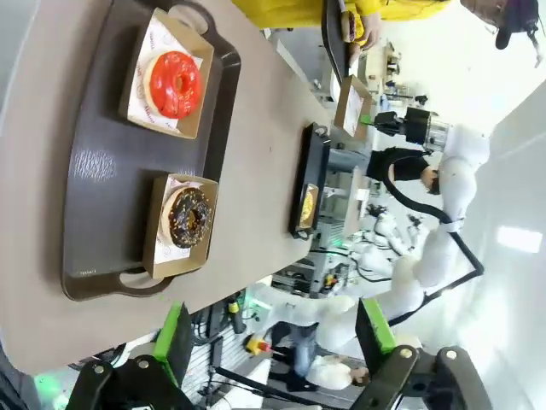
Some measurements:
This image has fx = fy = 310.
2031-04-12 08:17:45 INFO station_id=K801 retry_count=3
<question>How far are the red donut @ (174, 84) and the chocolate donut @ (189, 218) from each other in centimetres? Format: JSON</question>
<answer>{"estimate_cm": 19.7}</answer>
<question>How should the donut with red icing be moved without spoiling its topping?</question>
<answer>Lift it by the sides of its cardboard box and avoid touching the icing.</answer>
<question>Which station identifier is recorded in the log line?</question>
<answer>K801</answer>
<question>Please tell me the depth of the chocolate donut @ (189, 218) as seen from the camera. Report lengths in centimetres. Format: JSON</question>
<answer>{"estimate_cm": 45.1}</answer>
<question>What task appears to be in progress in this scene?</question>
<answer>Placing boxed donuts on a tray</answer>
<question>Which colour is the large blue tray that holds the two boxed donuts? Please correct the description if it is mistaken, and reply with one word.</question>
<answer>Black</answer>
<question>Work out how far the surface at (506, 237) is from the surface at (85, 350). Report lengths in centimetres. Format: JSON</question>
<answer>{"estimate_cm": 387.1}</answer>
